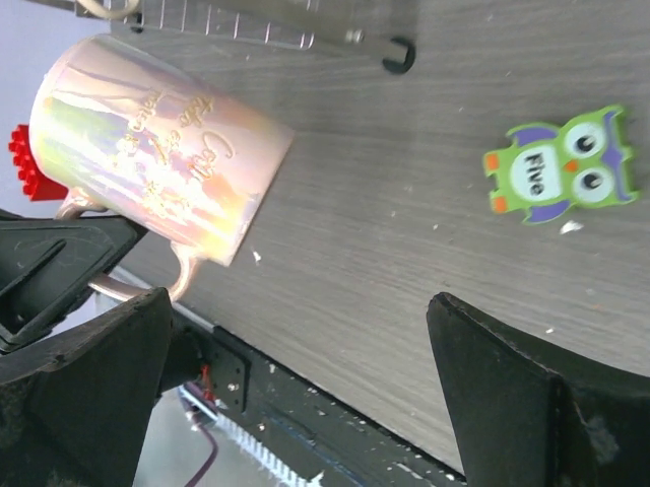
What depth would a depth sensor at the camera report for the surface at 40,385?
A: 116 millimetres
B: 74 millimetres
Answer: B
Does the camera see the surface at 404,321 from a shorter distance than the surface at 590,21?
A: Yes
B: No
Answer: B
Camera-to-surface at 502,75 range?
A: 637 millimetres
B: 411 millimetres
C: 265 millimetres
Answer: C
